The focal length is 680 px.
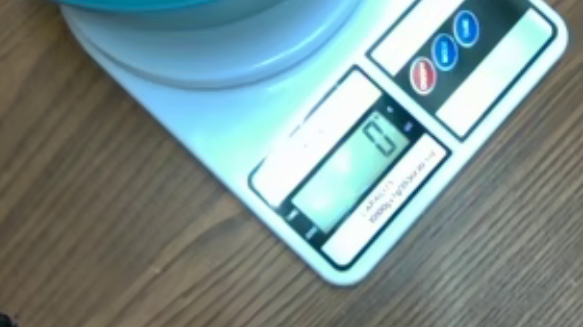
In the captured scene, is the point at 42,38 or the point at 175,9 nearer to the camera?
the point at 175,9

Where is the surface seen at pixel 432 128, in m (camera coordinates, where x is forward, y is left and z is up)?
(0.279, -0.059, 0.015)

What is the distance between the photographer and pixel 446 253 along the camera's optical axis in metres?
0.29

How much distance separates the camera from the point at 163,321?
0.29 meters

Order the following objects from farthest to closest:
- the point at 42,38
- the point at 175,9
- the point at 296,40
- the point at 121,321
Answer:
the point at 42,38, the point at 121,321, the point at 296,40, the point at 175,9

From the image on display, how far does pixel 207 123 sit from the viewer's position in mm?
284

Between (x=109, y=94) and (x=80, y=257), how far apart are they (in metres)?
0.07

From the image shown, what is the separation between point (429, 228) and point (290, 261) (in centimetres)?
6.1

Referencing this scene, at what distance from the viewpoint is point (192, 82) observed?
0.28 meters

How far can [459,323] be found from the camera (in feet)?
0.92

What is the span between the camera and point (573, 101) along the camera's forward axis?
0.953ft

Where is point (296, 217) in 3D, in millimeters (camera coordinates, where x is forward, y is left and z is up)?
(277, -3, -21)

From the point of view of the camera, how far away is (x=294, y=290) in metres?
0.29

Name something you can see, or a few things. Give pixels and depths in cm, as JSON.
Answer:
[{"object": "white scale", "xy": [404, 103], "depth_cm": 28.0}]

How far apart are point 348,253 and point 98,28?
0.14 metres

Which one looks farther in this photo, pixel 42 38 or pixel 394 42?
pixel 42 38

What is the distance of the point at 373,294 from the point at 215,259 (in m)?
0.07

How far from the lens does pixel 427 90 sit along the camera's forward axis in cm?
28.1
